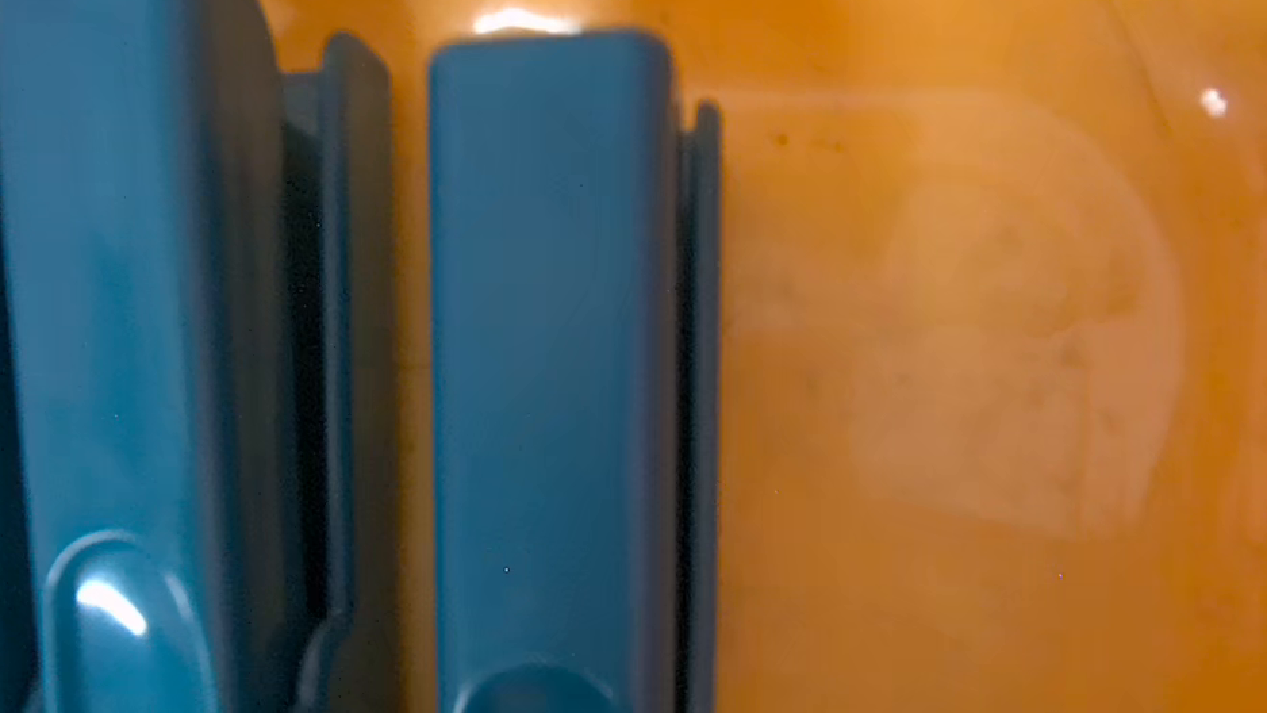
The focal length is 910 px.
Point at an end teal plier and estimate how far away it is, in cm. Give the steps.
Location: (542, 463)
Opposite edges: (437, 663), (690, 666)
Size in pixels = √((690 − 437)² + (666 − 663)²) = 253 px
True size ≈ 2.3 cm
Distance = focal length × true size / size in pixels = 910 × 2.3 / 253 = 8.3 cm
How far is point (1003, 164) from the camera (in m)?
0.095
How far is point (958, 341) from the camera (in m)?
0.098
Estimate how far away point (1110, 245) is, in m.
0.094
